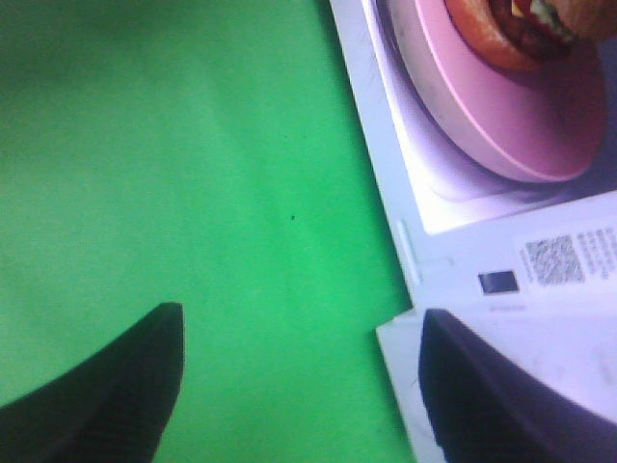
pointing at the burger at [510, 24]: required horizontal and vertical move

Right by 13 cm / up by 7 cm

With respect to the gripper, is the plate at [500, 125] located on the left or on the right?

Right

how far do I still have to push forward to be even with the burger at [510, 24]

Around 22 cm

